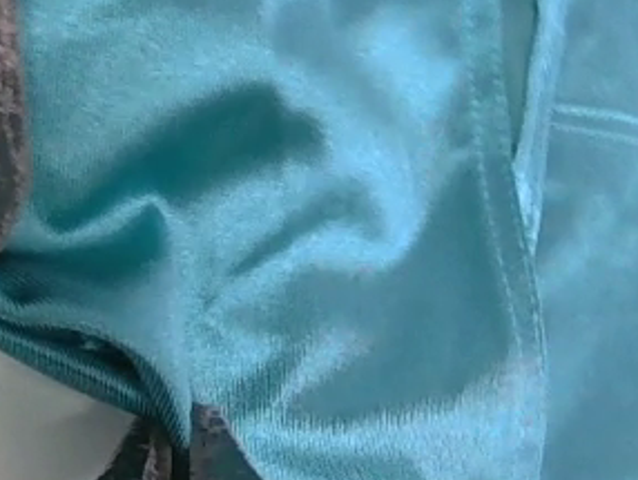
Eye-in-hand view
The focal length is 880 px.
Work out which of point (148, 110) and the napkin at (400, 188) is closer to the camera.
Point (148, 110).
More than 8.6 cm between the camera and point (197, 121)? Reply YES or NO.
YES.
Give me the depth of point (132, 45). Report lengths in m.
0.14 m.
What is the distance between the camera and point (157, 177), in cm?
14 cm.
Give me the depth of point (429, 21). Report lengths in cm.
19 cm.
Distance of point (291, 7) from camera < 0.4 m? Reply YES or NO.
YES.
